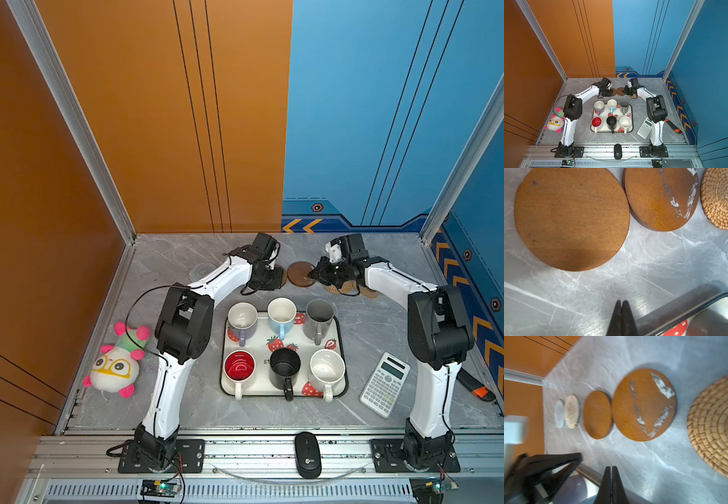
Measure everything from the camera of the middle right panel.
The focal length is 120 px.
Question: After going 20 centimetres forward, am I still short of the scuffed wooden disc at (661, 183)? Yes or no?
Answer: no

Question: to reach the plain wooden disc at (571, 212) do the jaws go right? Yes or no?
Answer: no

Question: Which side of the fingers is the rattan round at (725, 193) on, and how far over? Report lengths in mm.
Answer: 167 millimetres to the right

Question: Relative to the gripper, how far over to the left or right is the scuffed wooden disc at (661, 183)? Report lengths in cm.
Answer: 5.0 centimetres to the right

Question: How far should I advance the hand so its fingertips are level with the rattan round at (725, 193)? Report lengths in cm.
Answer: approx. 14.1 centimetres

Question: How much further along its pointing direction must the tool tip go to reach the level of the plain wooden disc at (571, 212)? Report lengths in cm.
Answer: approx. 5.9 centimetres

